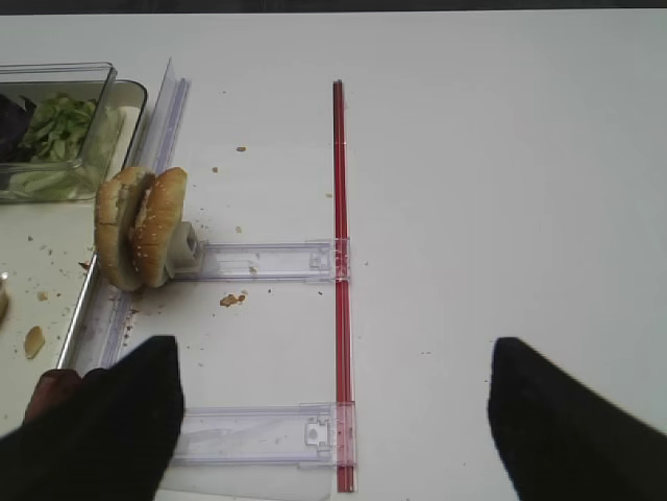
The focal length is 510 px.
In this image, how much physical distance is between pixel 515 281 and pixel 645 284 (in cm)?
9.9

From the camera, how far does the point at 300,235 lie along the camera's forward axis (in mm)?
424

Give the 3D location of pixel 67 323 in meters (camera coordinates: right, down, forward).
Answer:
(-0.197, 0.064, 0.375)

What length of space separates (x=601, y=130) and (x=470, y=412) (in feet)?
1.048

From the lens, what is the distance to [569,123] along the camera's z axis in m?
0.505

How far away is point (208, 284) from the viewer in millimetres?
396

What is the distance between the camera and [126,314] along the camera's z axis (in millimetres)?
380

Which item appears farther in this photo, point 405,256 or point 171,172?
point 405,256

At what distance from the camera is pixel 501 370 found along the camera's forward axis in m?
0.111

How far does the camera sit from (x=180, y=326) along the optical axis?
1.228ft

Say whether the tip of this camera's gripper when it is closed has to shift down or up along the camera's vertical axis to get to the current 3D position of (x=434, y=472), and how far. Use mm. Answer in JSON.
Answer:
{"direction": "down", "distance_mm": 113}

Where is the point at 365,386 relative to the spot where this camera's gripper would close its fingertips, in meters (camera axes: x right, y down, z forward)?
(0.020, 0.070, 0.228)

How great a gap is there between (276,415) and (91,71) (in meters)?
0.360

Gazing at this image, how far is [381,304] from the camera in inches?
15.17

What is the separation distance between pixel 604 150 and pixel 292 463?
39.2 cm

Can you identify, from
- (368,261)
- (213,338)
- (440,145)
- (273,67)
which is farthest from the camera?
(273,67)

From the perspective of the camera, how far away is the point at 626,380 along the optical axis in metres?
0.350

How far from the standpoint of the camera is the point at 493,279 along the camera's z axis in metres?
0.399

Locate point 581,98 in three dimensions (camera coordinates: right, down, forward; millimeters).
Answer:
(251, -140, 527)

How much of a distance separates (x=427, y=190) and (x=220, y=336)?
0.716 ft

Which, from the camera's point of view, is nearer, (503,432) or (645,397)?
(503,432)

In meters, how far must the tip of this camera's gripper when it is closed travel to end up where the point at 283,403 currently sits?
0.237

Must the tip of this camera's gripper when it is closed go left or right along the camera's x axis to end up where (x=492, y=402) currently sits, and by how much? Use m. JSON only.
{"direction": "right", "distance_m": 0.036}

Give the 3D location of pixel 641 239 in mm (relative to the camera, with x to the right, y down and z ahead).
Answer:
(250, 4, 421)

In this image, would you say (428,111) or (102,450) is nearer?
(102,450)

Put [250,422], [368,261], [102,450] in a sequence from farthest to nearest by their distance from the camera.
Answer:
[368,261] → [250,422] → [102,450]

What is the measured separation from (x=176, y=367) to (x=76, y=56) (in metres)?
0.572
